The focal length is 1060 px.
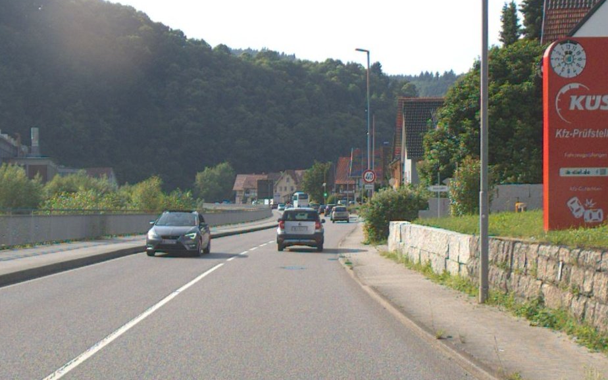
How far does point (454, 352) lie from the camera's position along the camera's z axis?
454 inches

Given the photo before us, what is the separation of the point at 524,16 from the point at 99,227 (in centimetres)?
3441

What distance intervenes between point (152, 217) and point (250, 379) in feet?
154

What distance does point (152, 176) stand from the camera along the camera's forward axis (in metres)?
59.8

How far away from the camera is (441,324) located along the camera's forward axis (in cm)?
1385

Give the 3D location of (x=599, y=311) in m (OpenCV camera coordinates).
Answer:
(3.24, 1.28, 11.74)

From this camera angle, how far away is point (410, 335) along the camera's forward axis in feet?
44.4

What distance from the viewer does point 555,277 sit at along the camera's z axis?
13799 mm

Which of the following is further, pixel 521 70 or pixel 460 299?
pixel 521 70

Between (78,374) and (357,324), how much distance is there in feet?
19.0

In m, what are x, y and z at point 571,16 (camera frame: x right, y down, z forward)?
(12.94, -8.02, 51.98)

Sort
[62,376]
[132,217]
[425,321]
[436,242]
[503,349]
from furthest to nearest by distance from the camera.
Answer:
[132,217]
[436,242]
[425,321]
[503,349]
[62,376]

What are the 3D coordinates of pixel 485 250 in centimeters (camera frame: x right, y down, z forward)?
(281, 90, 1658)

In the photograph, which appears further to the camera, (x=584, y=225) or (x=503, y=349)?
(x=584, y=225)

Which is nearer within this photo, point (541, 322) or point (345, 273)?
point (541, 322)

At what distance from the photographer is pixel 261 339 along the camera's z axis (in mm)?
12930

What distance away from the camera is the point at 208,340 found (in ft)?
41.6

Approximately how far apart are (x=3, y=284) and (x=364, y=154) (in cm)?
2678

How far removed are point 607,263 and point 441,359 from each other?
2069 millimetres

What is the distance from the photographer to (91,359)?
35.4 feet

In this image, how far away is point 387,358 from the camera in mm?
11418

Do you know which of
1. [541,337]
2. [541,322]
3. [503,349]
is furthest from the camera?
[541,322]

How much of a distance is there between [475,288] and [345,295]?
2.75 meters
